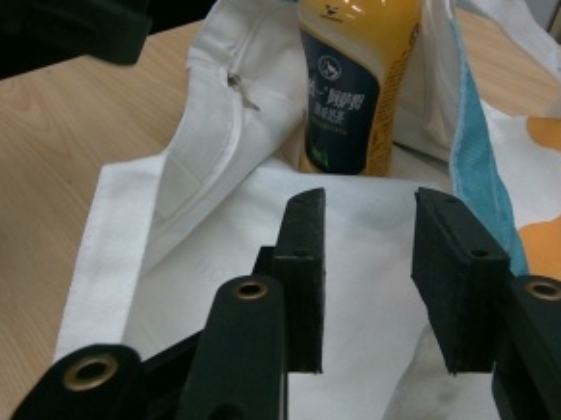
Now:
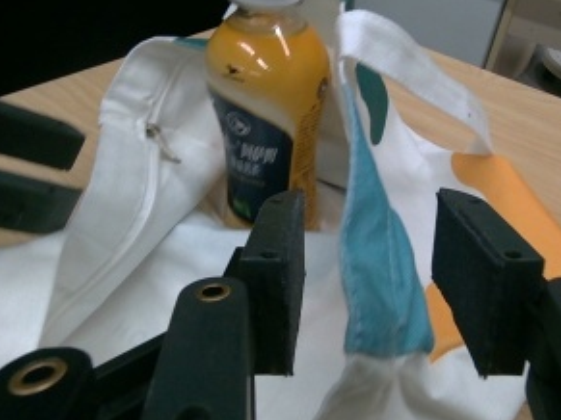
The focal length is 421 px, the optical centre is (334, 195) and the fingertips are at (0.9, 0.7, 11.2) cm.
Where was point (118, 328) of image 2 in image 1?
[200, 263]
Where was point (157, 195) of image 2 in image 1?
[241, 134]
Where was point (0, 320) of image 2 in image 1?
[112, 230]
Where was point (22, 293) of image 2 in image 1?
[128, 208]
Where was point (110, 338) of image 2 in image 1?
[194, 270]
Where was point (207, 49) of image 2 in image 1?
out of view
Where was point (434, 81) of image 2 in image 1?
[529, 30]
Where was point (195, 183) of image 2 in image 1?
[275, 129]
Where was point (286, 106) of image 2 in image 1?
[379, 50]
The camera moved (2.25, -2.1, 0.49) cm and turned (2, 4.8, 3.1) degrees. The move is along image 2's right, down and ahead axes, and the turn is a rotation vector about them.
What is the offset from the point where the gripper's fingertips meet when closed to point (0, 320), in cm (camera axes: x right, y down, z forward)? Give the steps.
Same point in image 1: (112, 230)
Lens distortion: small
Corrected for the turn = (112, 230) rotated by (-2, -4.8, -3.1) degrees = (66, 261)
Parallax in x = 66 − 0 = 66 px
Pixels from centre = 66 − 334 = -268 px
Depth = (focal length × move right − pixels from centre × move ahead) ÷ parallax = (421 × 2.25 − (-268) × 0.49) ÷ 66 = (947.25 − (-131.32)) ÷ 66 = 1078.57 ÷ 66 = 16.3 cm
Right of the camera ≈ -13.1 cm
Down from the camera ≈ 4.9 cm
Offset = (right, down, depth) − fingertips = (-13.1, 4.9, 16.3) − (0.9, 0.7, 11.2) = (-14.0, 4.2, 5.1) cm
Between the fingers? no
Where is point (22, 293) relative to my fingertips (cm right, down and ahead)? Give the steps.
Same point in image 1: (128, 208)
Lens distortion: small
Corrected for the turn = (128, 208) rotated by (-2, -4.8, -3.1) degrees = (83, 236)
Parallax in x = 83 − 22 = 61 px
Pixels from centre = 83 − 334 = -251 px
Depth = (focal length × move right − pixels from centre × move ahead) ÷ parallax = (421 × 2.25 − (-251) × 0.49) ÷ 61 = (947.25 − (-122.99)) ÷ 61 = 1070.24 ÷ 61 = 17.5 cm
Right of the camera ≈ -13.2 cm
Down from the camera ≈ 4.1 cm
Offset = (right, down, depth) − fingertips = (-13.2, 4.1, 17.5) − (0.9, 0.7, 11.2) = (-14.1, 3.4, 6.3) cm
Between the fingers? no
